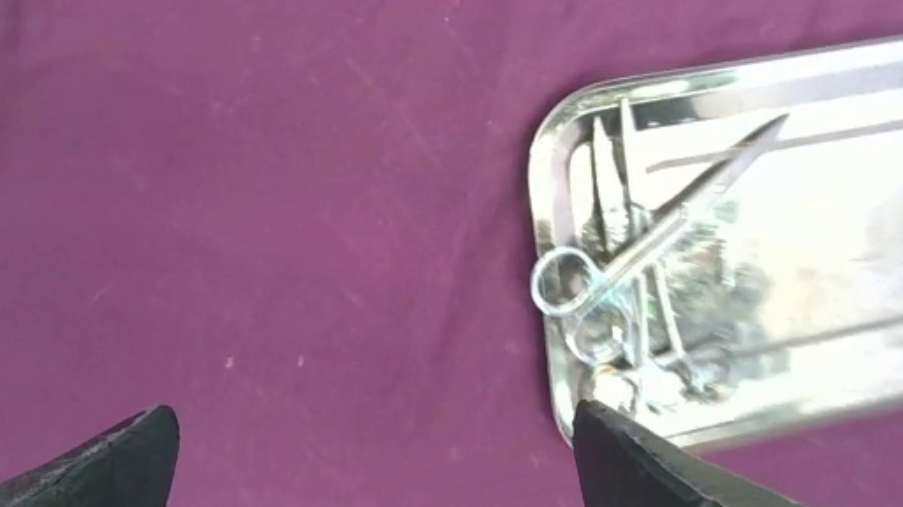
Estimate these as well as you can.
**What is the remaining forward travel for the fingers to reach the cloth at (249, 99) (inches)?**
6 in

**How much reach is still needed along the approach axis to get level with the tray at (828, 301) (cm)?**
12 cm

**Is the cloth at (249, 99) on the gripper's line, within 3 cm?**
no

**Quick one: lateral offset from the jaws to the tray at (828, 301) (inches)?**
8 in right

